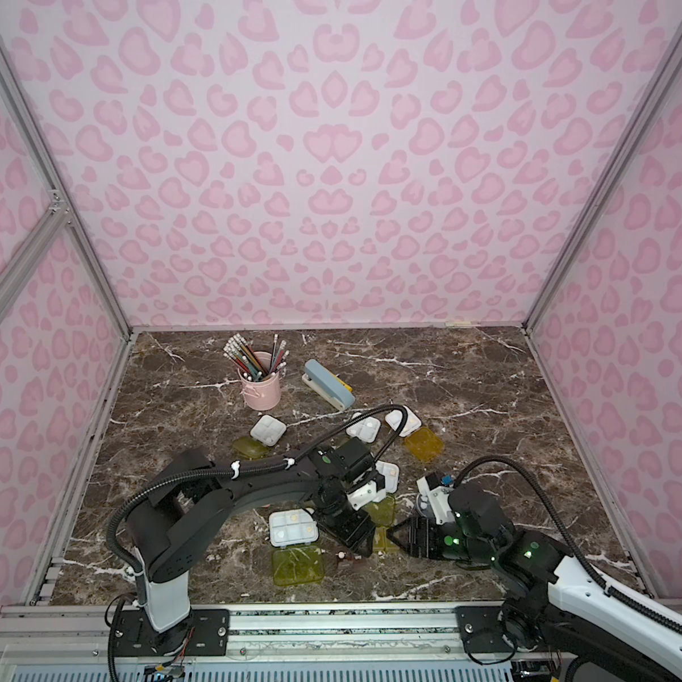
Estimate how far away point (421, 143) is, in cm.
89.4
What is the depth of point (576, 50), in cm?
76.9
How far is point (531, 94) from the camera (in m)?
0.82
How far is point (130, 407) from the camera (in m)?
1.07
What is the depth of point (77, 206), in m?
0.98
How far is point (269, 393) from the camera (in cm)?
102.6
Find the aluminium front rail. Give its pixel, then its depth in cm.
(395, 644), 73.9 cm
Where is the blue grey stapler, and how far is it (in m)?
(324, 381), 1.052 m
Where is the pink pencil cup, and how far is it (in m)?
(262, 387), 0.988 m
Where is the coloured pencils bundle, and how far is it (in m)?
(254, 367), 1.021 m
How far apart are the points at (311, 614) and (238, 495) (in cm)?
42.6
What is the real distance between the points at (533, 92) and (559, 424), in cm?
72.0
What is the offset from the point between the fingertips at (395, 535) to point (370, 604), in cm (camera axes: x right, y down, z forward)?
-5.1, 12.0, -2.1
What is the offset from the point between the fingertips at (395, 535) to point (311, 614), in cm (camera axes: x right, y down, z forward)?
-16.1, 13.5, -2.5
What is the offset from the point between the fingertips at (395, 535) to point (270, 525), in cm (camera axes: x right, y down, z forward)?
-24.2, 0.5, 6.0
